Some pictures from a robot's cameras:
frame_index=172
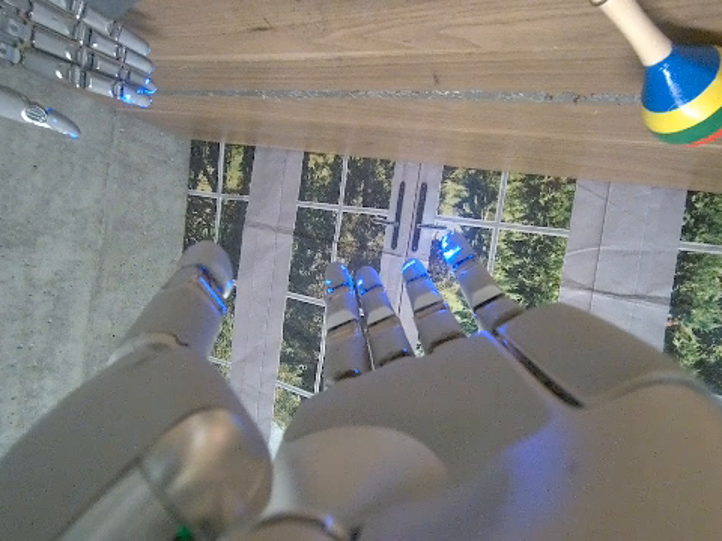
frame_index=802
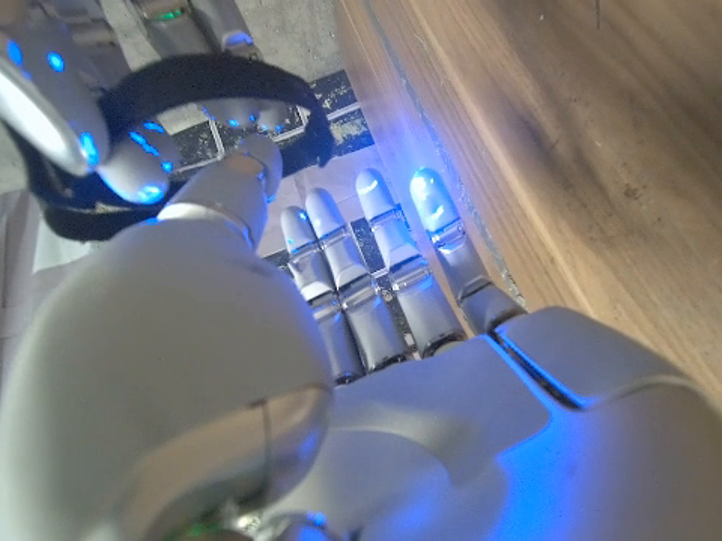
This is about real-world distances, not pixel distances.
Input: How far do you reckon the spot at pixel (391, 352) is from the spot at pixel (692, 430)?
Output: As the crow flies, the spot at pixel (391, 352) to the spot at pixel (692, 430) is 0.080 metres.
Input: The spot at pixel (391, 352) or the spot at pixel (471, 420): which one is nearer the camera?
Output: Comparing the spot at pixel (391, 352) and the spot at pixel (471, 420), the smaller distance from the camera belongs to the spot at pixel (471, 420).
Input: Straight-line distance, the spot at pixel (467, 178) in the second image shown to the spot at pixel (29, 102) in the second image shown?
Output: A straight line from the spot at pixel (467, 178) in the second image shown to the spot at pixel (29, 102) in the second image shown would be 0.307 metres long.
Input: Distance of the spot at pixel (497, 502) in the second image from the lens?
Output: The spot at pixel (497, 502) in the second image is at a depth of 0.053 metres.
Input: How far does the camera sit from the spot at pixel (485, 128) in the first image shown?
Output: The distance from the camera to the spot at pixel (485, 128) in the first image shown is 0.435 metres.
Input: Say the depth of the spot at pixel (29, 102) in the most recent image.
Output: The estimated depth of the spot at pixel (29, 102) in the most recent image from the camera is 0.077 metres.
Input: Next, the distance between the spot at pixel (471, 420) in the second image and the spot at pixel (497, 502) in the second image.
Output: The Euclidean distance from the spot at pixel (471, 420) in the second image to the spot at pixel (497, 502) in the second image measures 0.014 metres.
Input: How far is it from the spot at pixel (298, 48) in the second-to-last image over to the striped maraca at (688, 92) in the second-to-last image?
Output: The spot at pixel (298, 48) in the second-to-last image and the striped maraca at (688, 92) in the second-to-last image sit about 0.333 metres from each other.
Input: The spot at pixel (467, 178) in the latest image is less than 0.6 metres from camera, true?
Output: Yes.
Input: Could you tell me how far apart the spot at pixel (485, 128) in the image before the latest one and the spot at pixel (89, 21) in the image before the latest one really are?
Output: Going straight from the spot at pixel (485, 128) in the image before the latest one to the spot at pixel (89, 21) in the image before the latest one covers 0.426 metres.
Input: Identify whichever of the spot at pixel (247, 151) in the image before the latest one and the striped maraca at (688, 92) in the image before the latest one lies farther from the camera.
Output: When the spot at pixel (247, 151) in the image before the latest one and the striped maraca at (688, 92) in the image before the latest one are compared by camera distance, the farther is the spot at pixel (247, 151) in the image before the latest one.
